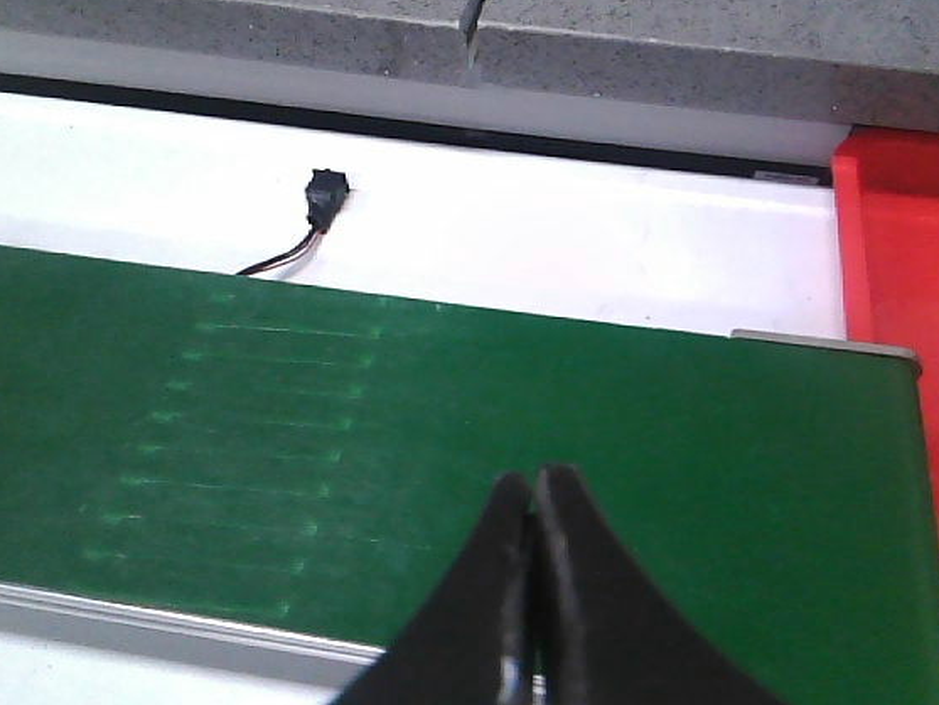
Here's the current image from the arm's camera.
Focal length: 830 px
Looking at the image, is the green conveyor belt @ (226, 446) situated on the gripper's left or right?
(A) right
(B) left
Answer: B
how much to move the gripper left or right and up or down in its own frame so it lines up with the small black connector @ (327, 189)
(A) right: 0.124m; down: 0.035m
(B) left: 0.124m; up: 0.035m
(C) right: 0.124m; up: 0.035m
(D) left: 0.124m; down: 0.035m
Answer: D
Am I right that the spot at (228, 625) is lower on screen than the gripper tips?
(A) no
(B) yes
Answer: B
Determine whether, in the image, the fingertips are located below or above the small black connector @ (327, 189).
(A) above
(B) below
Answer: B
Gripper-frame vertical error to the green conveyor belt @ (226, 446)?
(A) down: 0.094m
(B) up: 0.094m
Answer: A
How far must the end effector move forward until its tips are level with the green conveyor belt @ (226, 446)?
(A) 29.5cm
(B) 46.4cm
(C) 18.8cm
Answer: C
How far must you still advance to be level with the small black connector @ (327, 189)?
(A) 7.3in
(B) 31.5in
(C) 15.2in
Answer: C
